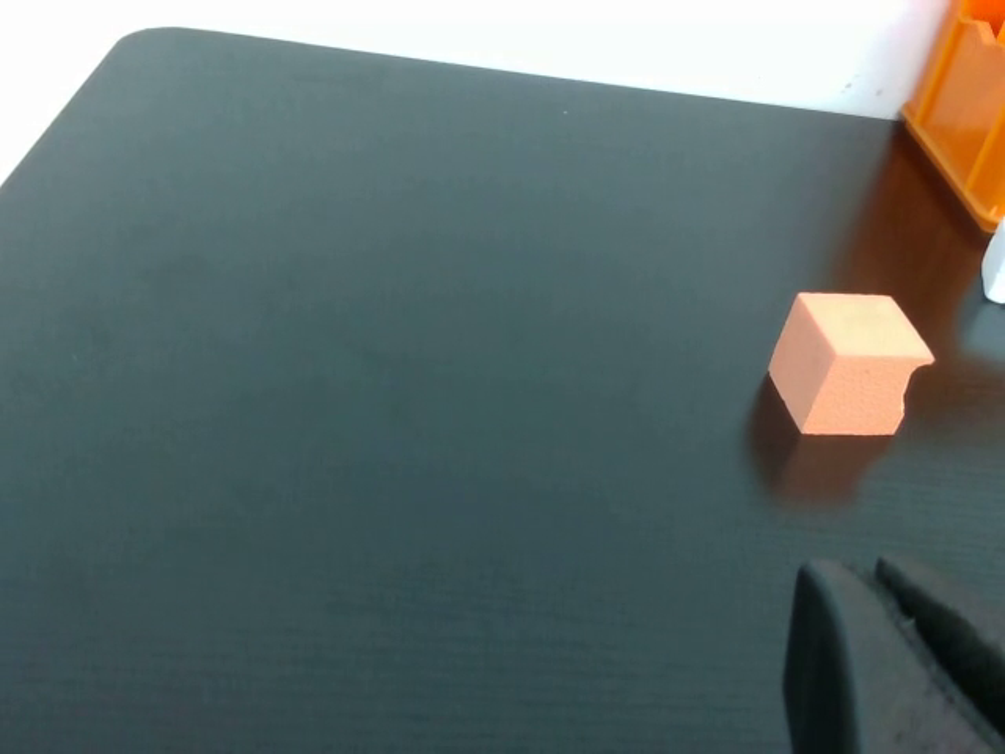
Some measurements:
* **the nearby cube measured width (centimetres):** 6
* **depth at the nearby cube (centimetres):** 32
